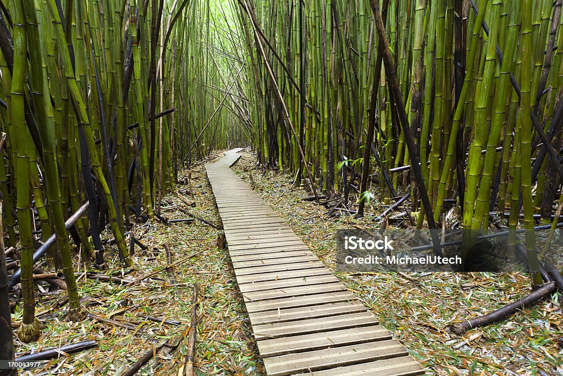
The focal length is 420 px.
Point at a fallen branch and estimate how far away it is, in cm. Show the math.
Location: (502, 311)
Opposite edges: (453, 332), (555, 287)
Size in pixels = sqrt((555 - 453)^2 + (332 - 287)^2) = 111 px
Physical size ≈ 51.5 cm
Distance from the camera = focal length * physical size / size in pixels = 420 * 51.5 / 111 = 194.9 cm
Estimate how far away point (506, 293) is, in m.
2.088
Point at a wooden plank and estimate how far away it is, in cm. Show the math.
Location: (322, 341)
Opposite edges: (258, 348), (388, 331)
Size in pixels = sqrt((388 - 258)^2 + (348 - 331)^2) = 131 px
Physical size ≈ 58.1 cm
Distance from the camera = focal length * physical size / size in pixels = 420 * 58.1 / 131 = 186.3 cm
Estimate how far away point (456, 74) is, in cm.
229.3
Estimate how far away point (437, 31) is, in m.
2.294
